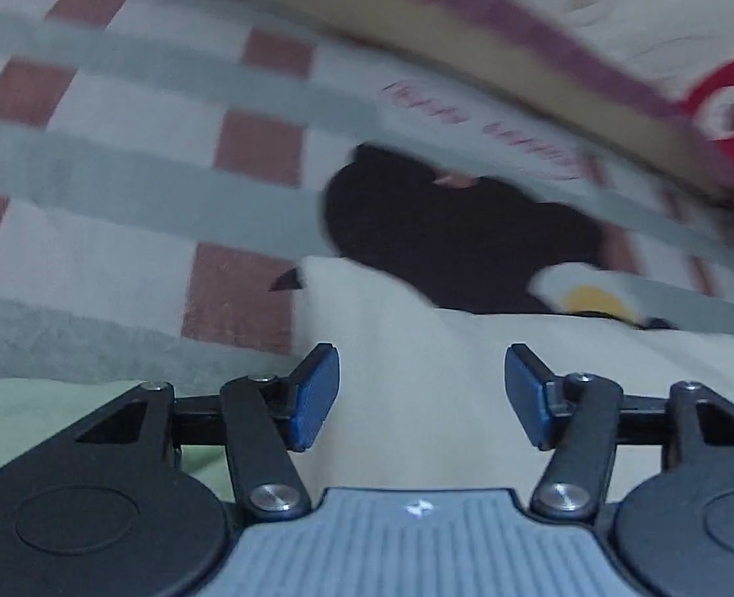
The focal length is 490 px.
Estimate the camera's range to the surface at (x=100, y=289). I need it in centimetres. 25.3 cm
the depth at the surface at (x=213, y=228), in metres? 0.304 m
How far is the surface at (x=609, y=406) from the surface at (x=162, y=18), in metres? 0.460 m
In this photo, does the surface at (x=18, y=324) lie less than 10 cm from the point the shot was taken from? No
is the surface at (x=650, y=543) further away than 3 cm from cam Yes
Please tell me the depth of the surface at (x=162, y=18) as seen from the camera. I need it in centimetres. 36.8 cm
